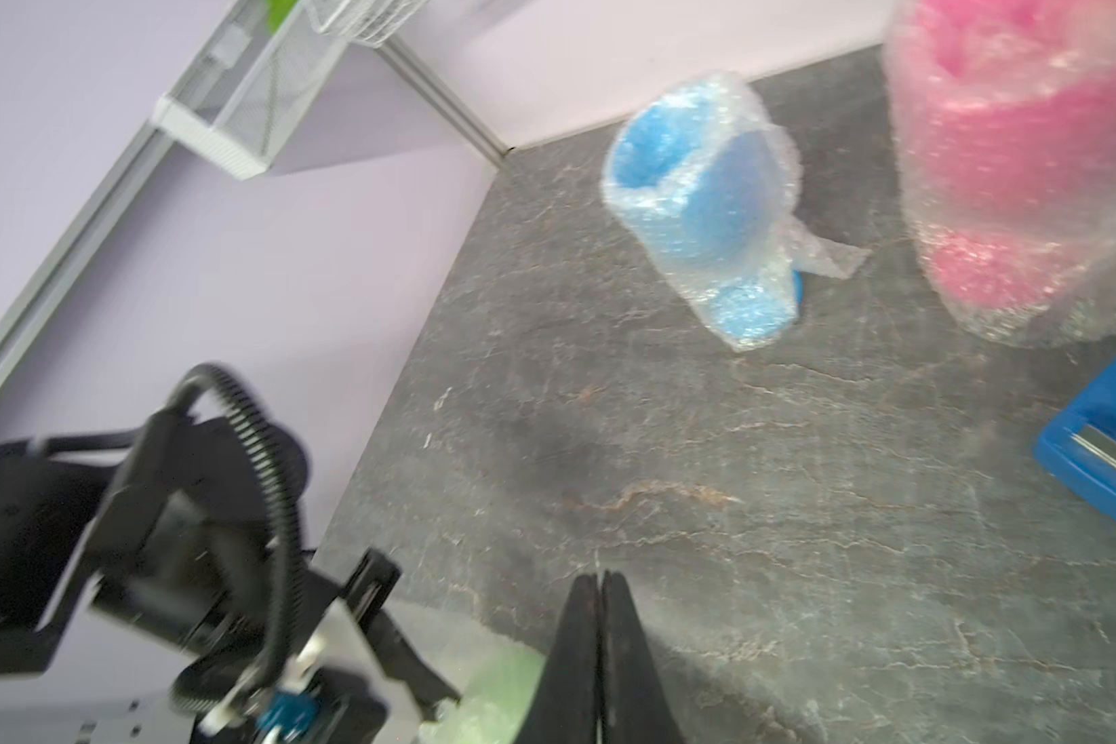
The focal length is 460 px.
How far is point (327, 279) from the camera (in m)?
0.695
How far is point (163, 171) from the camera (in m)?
0.571
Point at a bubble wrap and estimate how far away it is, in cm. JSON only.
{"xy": [700, 167], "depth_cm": 23.6}
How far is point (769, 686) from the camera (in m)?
0.271
